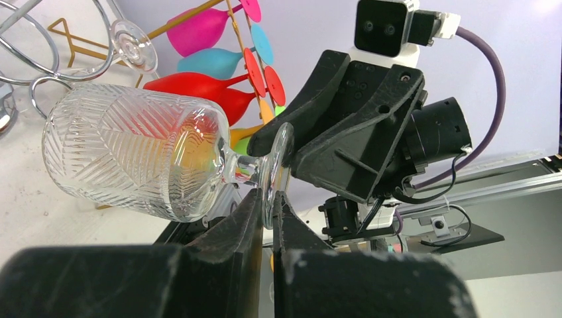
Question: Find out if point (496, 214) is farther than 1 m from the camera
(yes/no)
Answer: yes

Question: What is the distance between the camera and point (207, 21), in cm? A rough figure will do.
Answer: 52 cm

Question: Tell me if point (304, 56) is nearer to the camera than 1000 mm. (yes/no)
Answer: yes

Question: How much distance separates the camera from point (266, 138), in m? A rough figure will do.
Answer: 0.17 m

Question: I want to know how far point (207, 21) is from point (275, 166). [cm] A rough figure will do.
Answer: 47 cm

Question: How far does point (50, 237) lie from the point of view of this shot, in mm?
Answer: 427 mm

